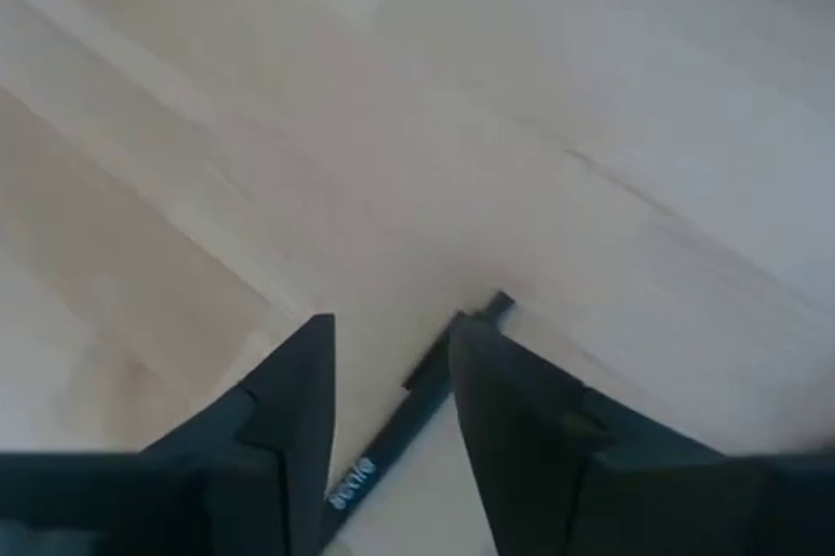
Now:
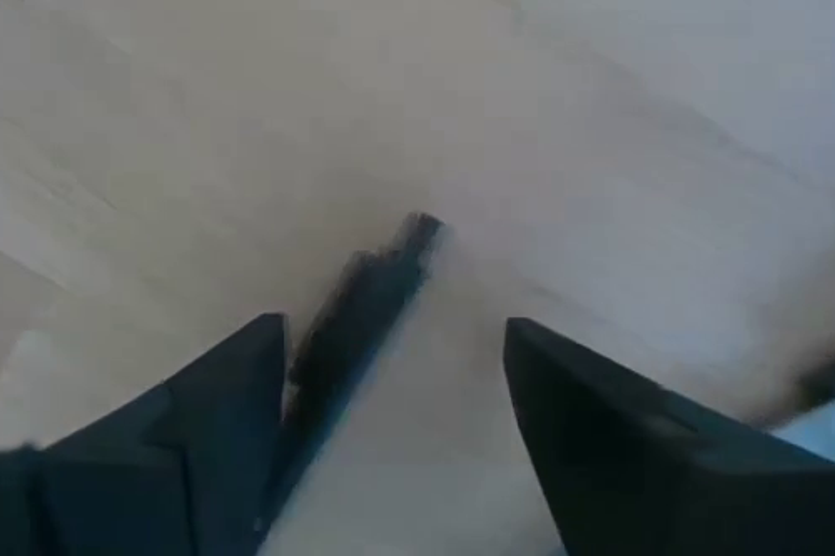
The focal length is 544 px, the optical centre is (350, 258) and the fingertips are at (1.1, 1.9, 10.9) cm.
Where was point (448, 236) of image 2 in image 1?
[518, 309]
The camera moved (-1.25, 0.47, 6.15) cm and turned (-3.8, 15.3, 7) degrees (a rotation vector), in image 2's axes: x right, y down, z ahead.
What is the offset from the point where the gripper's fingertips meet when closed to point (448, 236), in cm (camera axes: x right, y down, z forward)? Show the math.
In image 1: (518, 309)
Lens distortion: small
With the camera's turn undone = (518, 309) rotated by (3.8, -15.3, -7) degrees = (370, 260)
Disparity in x = 370 - 448 = -78 px
Pixels from centre = 370 - 350 = 20 px
Depth = (focal length * move right - pixels from centre * move ahead) / disparity = (544 * (-1.25) - 20 * 6.15) / (-78) = (-680 - 123) / (-78) = -803 / (-78) = 10.3 cm
Right of the camera = (x - centre x) * depth / focal length = (448 - 350) * 10.3 / 544 = 1.9 cm
Down from the camera = (y - centre y) * depth / focal length = (236 - 258) * 10.3 / 544 = -0.4 cm
Offset = (right, down, depth) - fingertips = (1.9, -0.4, 10.3) - (1.1, 1.9, 10.9) = (0.8, -2.3, -0.6) cm
Between the fingers? no
